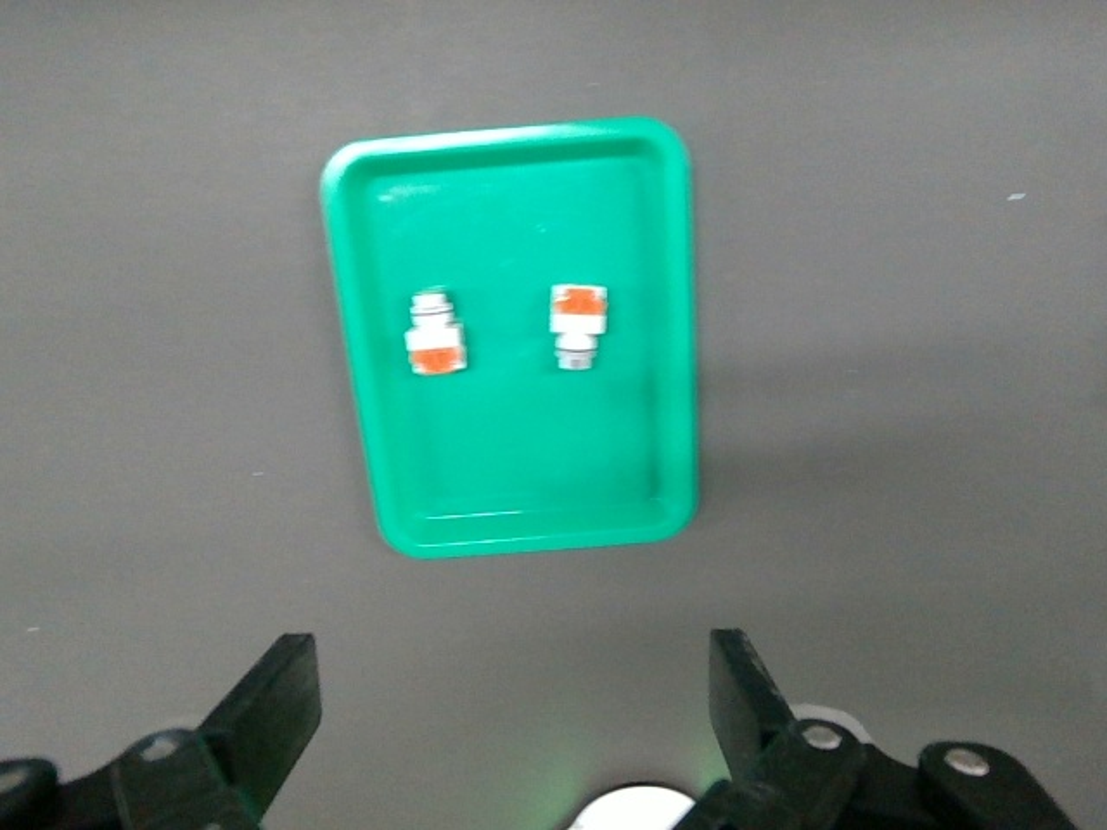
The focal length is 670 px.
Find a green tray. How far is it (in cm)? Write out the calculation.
Location: (516, 453)
Opposite edges: (501, 128), (535, 549)
Size in the image = √((535 − 501)² + (549 − 128)²) = 422 px
True size ≈ 33.2 cm
Distance = focal length × true size / size in the image = 670 × 33.2 / 422 = 52.7 cm
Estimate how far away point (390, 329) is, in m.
0.54
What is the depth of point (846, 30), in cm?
47.7
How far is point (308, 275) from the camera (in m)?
0.53
